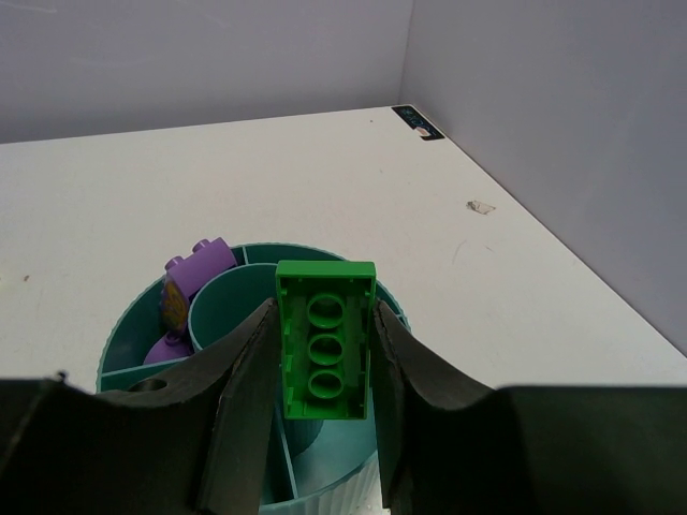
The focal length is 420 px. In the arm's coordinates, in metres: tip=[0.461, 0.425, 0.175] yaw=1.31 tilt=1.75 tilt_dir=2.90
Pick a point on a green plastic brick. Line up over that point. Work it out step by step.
Green plastic brick: at (325, 297)
Spot straight below the gripper: (326, 310)
Error right in the image ≈ 0.000 m
Error up in the image ≈ -0.004 m
Image right, in the arm's axes = (cos(yaw), sin(yaw)) = (cos(1.31), sin(1.31)) = (0.258, 0.966)
Image up, in the arm's axes = (-sin(yaw), cos(yaw)) = (-0.966, 0.258)
Move = error right × image right + error up × image up = 0.000 × (0.258, 0.966) + (-0.004) × (-0.966, 0.258) = (0.004, -0.001) m
Goal = tip + move = (0.461, 0.425) + (0.004, -0.001) = (0.465, 0.424) m
Distance to move = √(0.004² + (-0.001)²) = 0.004 m
Already lined up (within 0.02 m)? 0.004 < 0.02, so yes
